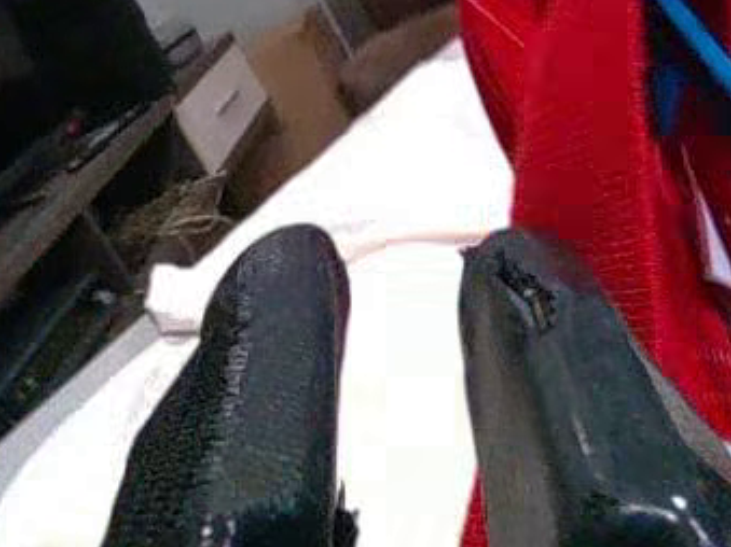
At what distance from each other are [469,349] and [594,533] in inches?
1.27

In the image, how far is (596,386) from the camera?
2.73 inches

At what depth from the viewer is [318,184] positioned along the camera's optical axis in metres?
0.81

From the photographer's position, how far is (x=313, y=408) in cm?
6.7

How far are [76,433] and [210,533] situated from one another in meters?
0.61

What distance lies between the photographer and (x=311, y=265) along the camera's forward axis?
0.08 m

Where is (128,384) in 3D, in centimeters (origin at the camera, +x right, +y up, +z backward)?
(-17.8, -8.3, -66.0)

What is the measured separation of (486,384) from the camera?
8.4 centimetres

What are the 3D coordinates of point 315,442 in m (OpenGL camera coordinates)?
(-0.004, -0.012, -0.065)

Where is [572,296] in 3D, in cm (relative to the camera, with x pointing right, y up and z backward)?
(1.8, -0.2, -7.9)

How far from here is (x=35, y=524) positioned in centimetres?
52.4

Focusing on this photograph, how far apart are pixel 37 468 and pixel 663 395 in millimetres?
615

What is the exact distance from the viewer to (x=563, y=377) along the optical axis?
0.07 meters

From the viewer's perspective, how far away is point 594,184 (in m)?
0.11

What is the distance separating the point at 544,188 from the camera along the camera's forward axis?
113 mm
